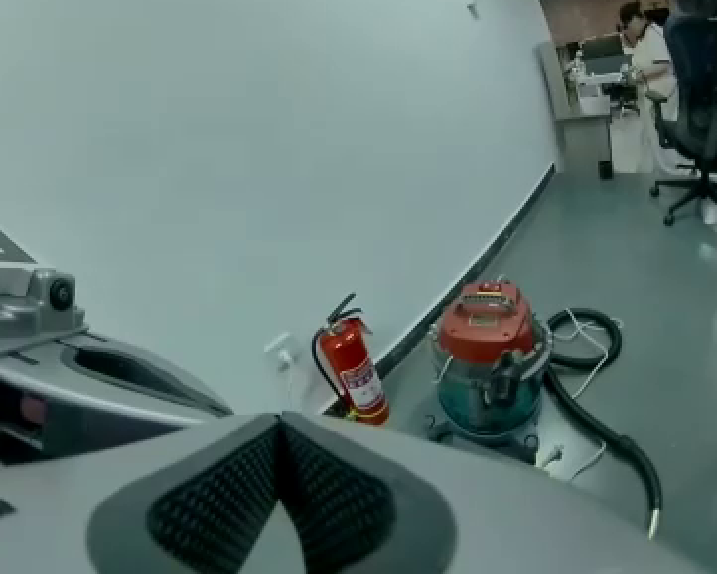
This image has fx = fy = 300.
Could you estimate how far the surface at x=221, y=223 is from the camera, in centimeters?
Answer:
Close to 66.5 centimeters.
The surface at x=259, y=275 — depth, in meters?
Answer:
0.761 meters.
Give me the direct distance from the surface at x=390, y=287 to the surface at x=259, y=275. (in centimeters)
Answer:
Just about 52.4 centimeters.
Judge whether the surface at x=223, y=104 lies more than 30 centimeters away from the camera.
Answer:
Yep.
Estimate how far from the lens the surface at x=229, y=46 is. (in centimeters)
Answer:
Depth: 57.4 centimeters.
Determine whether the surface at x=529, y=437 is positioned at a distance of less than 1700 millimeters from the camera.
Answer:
Yep.
